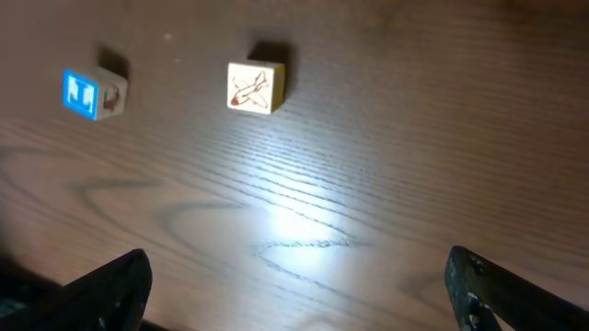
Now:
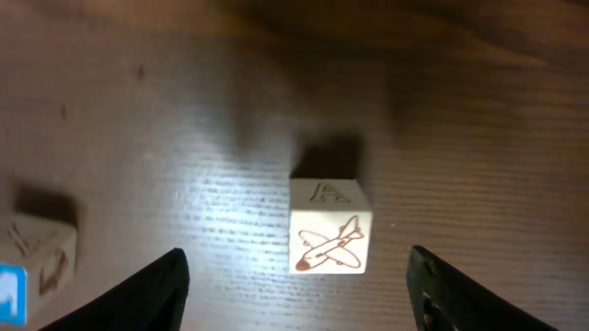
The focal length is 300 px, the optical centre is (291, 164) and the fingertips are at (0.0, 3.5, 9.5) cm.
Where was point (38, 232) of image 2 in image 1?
[107, 75]
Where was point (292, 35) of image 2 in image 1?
out of view
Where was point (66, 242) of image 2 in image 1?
[120, 84]
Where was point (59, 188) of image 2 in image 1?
[120, 53]
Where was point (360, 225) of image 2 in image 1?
[266, 78]
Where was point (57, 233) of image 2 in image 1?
[116, 78]
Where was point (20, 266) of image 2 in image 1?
[96, 82]
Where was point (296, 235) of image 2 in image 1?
[231, 81]
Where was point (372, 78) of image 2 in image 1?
out of view
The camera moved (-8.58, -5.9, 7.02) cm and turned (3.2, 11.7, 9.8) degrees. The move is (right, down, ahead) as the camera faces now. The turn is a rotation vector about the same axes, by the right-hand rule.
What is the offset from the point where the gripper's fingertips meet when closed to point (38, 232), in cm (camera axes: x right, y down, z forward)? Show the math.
Match in image 1: (107, 75)
Lens distortion: small
Without the rotation = (107, 75) rotated by (-3.2, -11.7, -9.8) degrees = (-1, 123)
Shift in y = 123 - 232 = -109 px
Pixels from centre = 123 - 164 = -41 px
Depth = (focal length * move down - pixels from centre * move ahead) / shift = (300 * (-5.9) - (-41) * 7.02) / (-109) = (-1770 - (-287.82)) / (-109) = -1482.18 / (-109) = 13.6 cm
Right of the camera ~ -11.7 cm
Down from the camera ~ 3.1 cm
From the fingertips = (right, down, depth) - fingertips = (-11.7, 3.1, 13.6) - (0.0, 3.5, 9.5) = (-11.7, -0.4, 4.1) cm
Between the fingers? no
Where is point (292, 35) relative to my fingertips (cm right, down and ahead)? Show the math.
Match in image 1: out of view, so can't triangulate
Depth by eye ~ 11.6 cm
Right of the camera = (x - centre x) * depth / focal length = (292 - 291) * 11.6 / 300 = 0.0 cm
Down from the camera = (y - centre y) * depth / focal length = (35 - 164) * 11.6 / 300 = -5.0 cm
From the fingertips = (right, down, depth) - fingertips = (0.0, -5.0, 11.6) - (0.0, 3.5, 9.5) = (0.0, -8.5, 2.1) cm
Between the fingers? no
